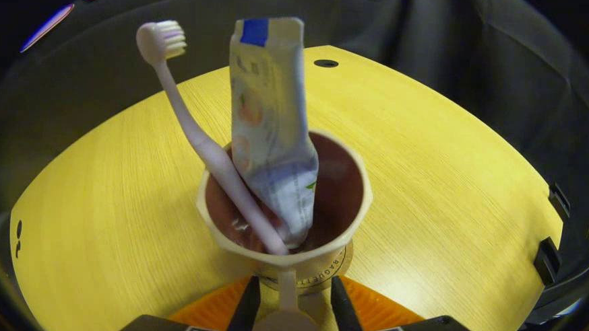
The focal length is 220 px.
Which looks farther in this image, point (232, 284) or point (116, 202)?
point (116, 202)

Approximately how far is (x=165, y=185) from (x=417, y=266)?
0.274 metres

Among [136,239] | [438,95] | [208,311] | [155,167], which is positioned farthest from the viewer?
[438,95]

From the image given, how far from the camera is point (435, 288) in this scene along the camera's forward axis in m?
0.129

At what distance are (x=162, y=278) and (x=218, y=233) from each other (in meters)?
0.141

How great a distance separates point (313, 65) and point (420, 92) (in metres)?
0.228

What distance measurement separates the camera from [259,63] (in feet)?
0.215

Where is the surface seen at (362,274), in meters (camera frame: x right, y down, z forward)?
(0.056, 0.099, 0.148)

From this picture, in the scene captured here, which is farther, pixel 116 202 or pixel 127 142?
pixel 127 142

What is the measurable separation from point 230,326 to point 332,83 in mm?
395

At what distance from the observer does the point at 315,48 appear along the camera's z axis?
500 mm

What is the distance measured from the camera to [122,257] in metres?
0.150

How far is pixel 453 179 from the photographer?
209 mm

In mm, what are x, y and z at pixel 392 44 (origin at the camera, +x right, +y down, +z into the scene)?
(330, -487, 582)

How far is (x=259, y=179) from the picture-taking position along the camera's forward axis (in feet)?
0.305

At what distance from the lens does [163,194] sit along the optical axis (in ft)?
0.675

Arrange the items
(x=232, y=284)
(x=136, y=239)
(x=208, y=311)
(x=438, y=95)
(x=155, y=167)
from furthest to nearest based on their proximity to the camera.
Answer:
(x=438, y=95) → (x=155, y=167) → (x=136, y=239) → (x=232, y=284) → (x=208, y=311)

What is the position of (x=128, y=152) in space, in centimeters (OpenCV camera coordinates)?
(-24.8, -3.0, 25.4)

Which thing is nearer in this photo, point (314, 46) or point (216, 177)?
point (216, 177)

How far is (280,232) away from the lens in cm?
11.1

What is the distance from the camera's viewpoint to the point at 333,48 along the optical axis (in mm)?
516

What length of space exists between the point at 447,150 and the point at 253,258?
29.2 cm

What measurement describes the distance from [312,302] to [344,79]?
0.396 m
